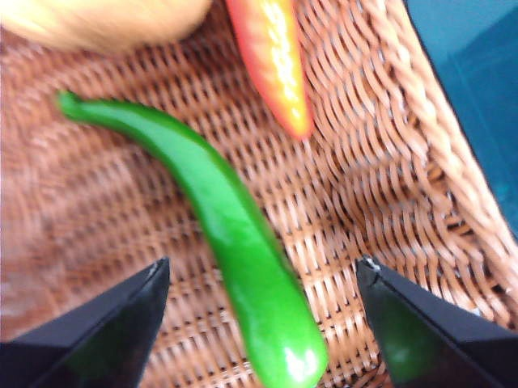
If the gripper slid straight sideways into the yellow potato, which side of the yellow potato, as the camera sees it, would take the hit, right or left?

Right.

To widen the gap between the pepper at pixel (265, 23) and the yellow potato, which way in the picture should the pepper at pixel (265, 23) be slid, right or left?

Right.

